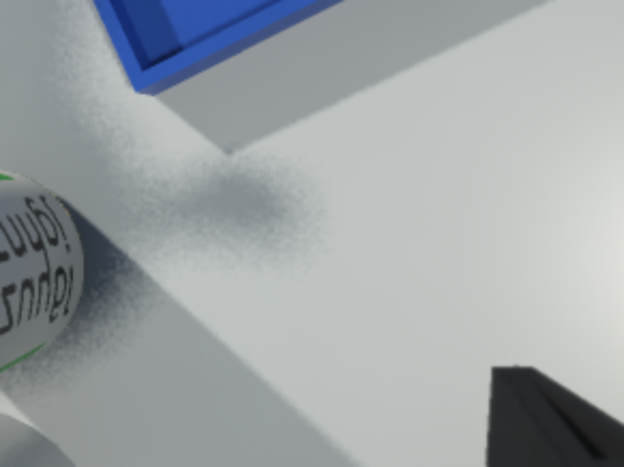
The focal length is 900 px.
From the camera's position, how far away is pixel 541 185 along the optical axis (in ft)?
0.760

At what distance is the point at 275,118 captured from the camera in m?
0.236

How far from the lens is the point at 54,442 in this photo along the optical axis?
25.0cm

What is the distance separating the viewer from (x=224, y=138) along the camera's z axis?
238mm

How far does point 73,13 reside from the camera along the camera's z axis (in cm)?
23.8
